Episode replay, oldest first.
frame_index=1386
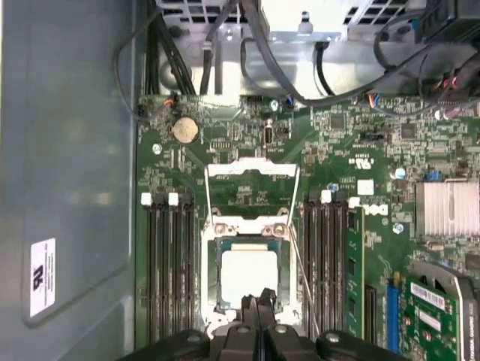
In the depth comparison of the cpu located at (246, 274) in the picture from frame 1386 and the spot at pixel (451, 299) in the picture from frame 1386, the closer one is the spot at pixel (451, 299) in the picture from frame 1386.
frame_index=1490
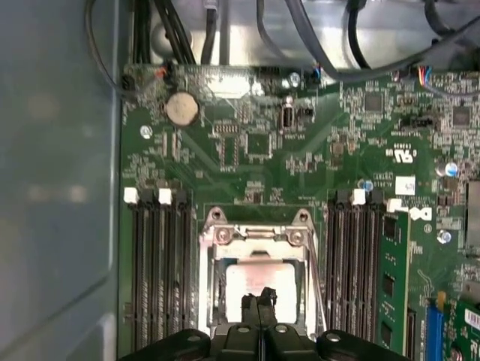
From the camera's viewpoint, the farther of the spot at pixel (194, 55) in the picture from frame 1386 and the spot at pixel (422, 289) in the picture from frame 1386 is the spot at pixel (194, 55) in the picture from frame 1386.
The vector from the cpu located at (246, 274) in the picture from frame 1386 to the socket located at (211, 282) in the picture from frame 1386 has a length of 0.029 m.
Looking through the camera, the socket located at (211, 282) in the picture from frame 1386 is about 0.236 m away.
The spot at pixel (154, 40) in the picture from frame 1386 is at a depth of 0.257 m.
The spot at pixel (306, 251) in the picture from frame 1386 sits 0.237 m from the camera.
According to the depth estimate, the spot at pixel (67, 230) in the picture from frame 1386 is 0.147 m from the camera.
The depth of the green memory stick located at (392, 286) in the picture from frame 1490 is 0.172 m.
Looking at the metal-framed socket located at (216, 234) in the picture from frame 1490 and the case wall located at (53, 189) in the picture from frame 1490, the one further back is the metal-framed socket.
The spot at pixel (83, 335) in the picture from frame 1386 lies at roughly 0.164 m from the camera.
